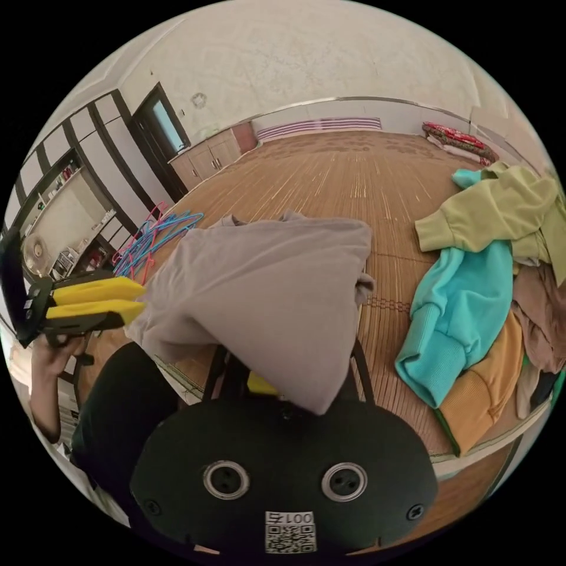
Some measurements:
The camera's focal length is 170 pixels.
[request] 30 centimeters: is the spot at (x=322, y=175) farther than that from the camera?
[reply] Yes
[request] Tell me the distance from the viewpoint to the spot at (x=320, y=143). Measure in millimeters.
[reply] It's about 851 millimeters away.
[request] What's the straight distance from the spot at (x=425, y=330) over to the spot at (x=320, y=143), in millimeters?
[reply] ~1249 millimeters
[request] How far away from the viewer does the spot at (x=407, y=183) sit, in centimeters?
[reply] Somewhere near 36.5 centimeters.
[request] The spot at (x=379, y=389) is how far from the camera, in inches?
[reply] 5.6 inches from the camera.
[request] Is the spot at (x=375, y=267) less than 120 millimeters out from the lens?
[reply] No
